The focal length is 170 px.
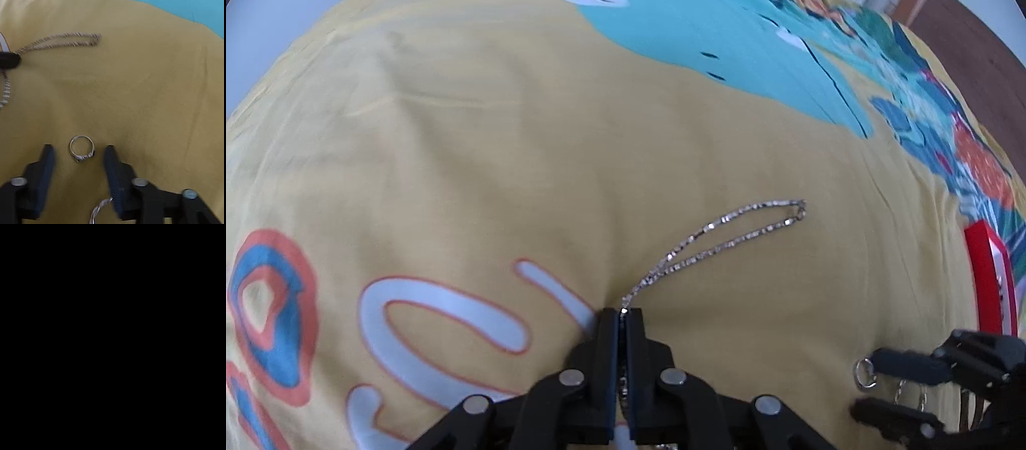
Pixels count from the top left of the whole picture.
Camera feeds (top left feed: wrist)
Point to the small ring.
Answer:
[82, 148]

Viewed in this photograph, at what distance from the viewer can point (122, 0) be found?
0.20 metres

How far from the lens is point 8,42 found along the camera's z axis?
0.17 meters

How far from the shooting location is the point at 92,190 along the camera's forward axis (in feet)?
0.36

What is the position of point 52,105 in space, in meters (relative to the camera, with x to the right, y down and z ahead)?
(-0.050, -0.005, 0.136)

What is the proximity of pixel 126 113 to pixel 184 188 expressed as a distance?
7.3 centimetres

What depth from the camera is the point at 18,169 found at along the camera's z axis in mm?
113

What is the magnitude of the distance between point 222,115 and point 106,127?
10.2cm

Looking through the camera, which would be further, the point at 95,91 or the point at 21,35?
the point at 21,35

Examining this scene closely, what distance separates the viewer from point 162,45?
158mm

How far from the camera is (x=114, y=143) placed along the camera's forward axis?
0.12 meters

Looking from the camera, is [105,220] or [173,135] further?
[173,135]

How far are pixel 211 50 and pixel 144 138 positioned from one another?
12.6 cm

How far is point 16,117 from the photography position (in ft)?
0.43

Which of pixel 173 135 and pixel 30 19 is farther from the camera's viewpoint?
pixel 30 19

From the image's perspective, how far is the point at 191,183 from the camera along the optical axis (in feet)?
0.35

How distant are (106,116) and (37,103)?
0.198ft

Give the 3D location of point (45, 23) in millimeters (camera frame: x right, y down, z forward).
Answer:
(-80, -113, 183)
